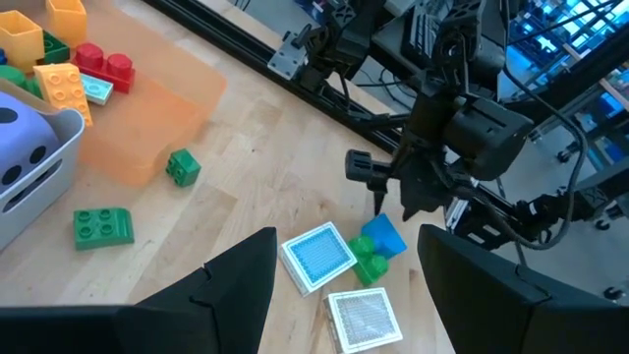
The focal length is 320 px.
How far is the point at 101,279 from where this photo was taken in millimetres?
284

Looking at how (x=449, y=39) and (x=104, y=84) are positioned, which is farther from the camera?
(x=104, y=84)

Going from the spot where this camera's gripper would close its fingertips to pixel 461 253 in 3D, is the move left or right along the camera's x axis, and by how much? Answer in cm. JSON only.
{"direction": "right", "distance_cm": 2.6}

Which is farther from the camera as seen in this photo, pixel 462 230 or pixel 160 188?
pixel 462 230

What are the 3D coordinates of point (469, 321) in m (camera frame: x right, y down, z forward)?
(0.037, 0.034, 0.077)

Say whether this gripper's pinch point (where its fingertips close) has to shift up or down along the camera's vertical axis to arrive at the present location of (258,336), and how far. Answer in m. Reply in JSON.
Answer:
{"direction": "down", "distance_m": 0.023}

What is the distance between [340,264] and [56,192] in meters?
0.310

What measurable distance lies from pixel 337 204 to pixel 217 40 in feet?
1.199

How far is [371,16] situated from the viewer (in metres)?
0.522

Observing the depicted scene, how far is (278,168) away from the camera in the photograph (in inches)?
18.74

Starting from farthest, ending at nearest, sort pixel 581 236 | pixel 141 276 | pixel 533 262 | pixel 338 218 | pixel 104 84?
pixel 581 236
pixel 533 262
pixel 338 218
pixel 104 84
pixel 141 276

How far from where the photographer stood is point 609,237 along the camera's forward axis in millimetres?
3646

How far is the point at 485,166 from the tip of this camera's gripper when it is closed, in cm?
26.1

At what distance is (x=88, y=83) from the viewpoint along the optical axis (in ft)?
1.235

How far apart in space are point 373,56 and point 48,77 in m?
0.746

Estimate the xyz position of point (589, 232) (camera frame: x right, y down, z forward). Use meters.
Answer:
(2.949, 0.566, 3.410)

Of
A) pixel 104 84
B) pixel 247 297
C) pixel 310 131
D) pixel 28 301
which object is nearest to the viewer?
pixel 247 297

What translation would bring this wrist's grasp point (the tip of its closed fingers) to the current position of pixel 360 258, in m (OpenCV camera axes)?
(0.048, 0.085, 0.317)

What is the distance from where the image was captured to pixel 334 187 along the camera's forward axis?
513 mm

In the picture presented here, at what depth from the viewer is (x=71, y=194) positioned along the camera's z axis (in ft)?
1.022

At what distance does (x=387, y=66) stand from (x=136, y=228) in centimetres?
76.1

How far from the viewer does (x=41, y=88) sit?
12.40 inches

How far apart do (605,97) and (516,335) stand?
16.353ft

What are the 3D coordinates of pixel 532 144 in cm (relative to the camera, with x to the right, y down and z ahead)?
(278.5, -46.9, 408.3)

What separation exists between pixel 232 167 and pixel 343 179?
190 millimetres

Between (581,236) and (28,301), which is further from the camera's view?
(581,236)

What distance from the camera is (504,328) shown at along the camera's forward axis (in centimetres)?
6.4
